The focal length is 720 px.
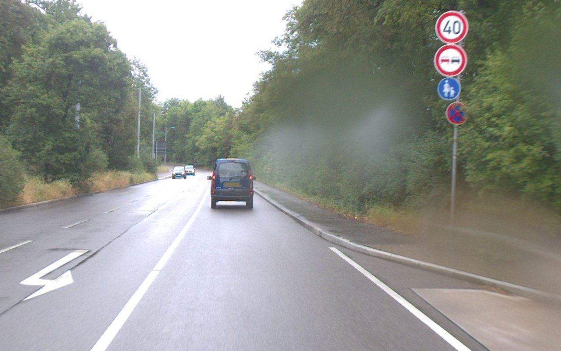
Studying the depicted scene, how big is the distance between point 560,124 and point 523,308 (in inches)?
183

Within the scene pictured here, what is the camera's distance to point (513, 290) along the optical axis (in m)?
9.34

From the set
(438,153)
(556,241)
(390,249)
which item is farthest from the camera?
(438,153)

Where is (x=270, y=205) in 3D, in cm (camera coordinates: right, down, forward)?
(-42, 117, 2930)

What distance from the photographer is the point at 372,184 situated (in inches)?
784

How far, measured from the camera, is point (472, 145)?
13408 mm

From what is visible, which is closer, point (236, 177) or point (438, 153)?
point (438, 153)

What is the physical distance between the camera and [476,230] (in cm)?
1416

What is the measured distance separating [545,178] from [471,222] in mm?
3267

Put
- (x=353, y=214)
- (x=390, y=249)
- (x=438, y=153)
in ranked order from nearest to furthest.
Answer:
(x=390, y=249)
(x=438, y=153)
(x=353, y=214)

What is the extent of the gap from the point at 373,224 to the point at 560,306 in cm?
970

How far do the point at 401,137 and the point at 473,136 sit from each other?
25.2ft

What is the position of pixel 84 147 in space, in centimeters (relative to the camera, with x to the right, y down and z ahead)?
(-938, -127, 3405)

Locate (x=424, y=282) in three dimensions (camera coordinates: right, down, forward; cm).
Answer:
(196, 140, 988)

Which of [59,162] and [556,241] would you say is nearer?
[556,241]

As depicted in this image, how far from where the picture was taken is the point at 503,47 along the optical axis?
49.9ft

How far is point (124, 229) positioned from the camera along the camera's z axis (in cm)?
1737

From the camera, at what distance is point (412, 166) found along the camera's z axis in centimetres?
1687

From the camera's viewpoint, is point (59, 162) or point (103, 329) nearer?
point (103, 329)

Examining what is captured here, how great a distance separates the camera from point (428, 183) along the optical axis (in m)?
16.9

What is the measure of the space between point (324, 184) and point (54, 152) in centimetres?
1261

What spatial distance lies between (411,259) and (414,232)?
4266mm

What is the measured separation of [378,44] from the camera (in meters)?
19.3
